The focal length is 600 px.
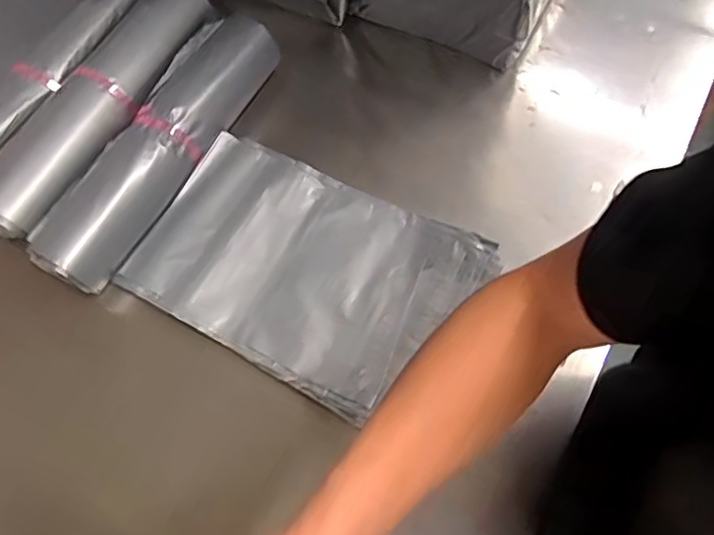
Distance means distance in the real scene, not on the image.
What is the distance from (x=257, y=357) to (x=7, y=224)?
0.33 metres

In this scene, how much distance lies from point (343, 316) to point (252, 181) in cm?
21.1

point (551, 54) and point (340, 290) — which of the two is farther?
point (551, 54)

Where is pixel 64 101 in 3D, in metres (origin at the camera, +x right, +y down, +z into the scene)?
(-0.363, -0.205, 0.748)

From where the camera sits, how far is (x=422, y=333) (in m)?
0.67

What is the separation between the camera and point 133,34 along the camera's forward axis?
2.976 feet

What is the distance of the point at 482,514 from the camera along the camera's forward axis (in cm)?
64.0

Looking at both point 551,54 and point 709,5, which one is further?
point 709,5

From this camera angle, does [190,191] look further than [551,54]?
No

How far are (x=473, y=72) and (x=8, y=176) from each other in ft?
2.05

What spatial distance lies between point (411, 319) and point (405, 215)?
13.4cm

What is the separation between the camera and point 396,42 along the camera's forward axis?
35.13 inches

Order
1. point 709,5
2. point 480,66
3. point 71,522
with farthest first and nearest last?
point 709,5 → point 480,66 → point 71,522

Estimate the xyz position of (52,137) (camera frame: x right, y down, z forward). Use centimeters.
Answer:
(-36.4, -15.5, 72.2)

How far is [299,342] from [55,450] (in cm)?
31.3

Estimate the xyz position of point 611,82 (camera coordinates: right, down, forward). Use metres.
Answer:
(0.350, -0.255, 0.827)

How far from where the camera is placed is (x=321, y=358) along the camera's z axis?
675 mm

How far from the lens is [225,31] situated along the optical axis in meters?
0.83

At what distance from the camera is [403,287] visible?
2.263 ft

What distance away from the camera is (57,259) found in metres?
0.66

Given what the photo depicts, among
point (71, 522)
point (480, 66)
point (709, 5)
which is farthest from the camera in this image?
point (709, 5)

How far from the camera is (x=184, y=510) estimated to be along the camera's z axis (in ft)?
2.42

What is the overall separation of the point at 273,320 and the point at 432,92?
1.560 feet
